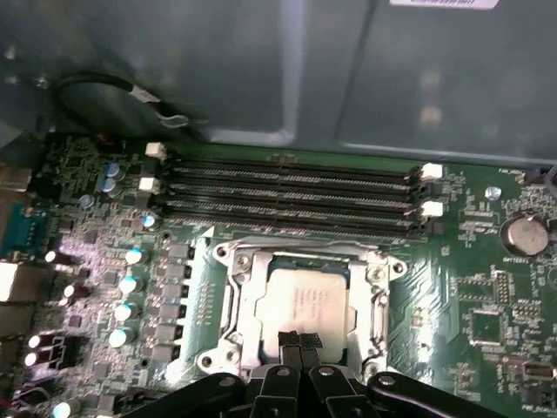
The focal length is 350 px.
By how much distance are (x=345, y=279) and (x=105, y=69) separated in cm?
14.9

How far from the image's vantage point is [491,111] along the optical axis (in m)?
0.15

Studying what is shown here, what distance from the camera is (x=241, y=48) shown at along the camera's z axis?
0.13m

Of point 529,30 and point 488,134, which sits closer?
point 529,30

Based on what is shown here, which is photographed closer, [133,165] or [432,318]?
[432,318]

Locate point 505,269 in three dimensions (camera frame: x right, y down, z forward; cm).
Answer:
(12.0, 3.0, 18.0)

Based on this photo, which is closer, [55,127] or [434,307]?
[434,307]

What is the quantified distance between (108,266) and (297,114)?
0.13 metres

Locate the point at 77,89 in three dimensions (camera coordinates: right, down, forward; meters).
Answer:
(-0.094, -0.058, 0.159)

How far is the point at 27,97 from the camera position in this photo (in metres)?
0.15

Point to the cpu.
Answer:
[300, 300]

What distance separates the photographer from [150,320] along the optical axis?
0.18 meters

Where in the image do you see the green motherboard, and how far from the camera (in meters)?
(487, 288), 0.178 meters

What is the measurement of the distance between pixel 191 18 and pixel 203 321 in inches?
5.42

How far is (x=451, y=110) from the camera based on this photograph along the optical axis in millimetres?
151

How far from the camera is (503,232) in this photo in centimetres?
18.3

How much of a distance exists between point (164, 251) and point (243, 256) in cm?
4.4

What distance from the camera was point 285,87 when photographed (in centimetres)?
14.9

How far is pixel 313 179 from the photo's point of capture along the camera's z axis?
0.634 feet
